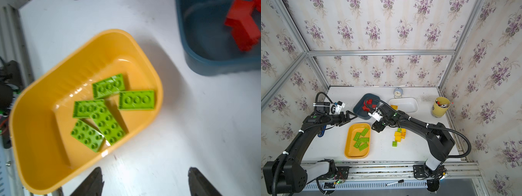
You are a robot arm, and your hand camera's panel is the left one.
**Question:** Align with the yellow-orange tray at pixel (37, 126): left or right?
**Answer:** left

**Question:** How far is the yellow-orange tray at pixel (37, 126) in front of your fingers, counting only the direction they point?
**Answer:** 14.0 centimeters

